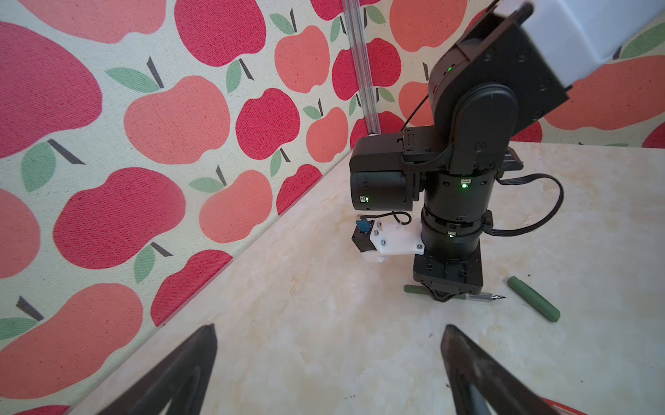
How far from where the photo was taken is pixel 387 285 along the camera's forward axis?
367 mm

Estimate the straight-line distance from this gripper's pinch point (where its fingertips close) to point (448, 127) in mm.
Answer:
163

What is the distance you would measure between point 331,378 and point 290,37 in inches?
26.09

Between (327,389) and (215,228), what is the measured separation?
15.14 inches

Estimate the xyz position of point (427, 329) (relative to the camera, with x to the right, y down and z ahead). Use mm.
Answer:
(131, 155, 305)

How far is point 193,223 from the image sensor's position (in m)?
0.49

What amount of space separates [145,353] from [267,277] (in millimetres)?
237

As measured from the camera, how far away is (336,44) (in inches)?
26.76

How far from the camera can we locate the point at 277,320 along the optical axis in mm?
381

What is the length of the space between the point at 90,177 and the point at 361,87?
709 millimetres

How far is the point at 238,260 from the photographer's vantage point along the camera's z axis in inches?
20.55

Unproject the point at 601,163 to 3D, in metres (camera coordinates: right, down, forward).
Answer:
(0.488, -0.066, 0.415)

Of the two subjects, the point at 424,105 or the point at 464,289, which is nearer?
the point at 464,289

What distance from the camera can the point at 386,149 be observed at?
0.21 metres

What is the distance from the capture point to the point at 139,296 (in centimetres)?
44.8

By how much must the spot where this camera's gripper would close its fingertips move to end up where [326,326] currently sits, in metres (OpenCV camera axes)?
(-0.001, 0.123, 0.256)

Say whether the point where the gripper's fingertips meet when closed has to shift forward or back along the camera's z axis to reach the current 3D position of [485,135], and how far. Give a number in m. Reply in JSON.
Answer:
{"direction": "forward", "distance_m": 0.062}

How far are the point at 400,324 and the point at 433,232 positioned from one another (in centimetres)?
15.0

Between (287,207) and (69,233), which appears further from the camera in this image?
(287,207)

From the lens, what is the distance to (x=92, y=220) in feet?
1.26

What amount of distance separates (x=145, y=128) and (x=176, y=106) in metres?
0.07

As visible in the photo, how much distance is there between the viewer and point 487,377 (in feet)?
0.22

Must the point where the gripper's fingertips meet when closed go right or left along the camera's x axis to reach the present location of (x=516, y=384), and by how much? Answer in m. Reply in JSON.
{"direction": "right", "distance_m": 0.053}

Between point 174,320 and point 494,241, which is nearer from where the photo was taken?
point 494,241

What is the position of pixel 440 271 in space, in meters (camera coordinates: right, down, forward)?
(0.121, 0.068, 0.248)

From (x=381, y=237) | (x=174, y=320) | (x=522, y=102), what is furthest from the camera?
(x=174, y=320)

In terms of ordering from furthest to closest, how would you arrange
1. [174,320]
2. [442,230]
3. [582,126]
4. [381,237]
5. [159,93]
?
1. [582,126]
2. [174,320]
3. [159,93]
4. [381,237]
5. [442,230]
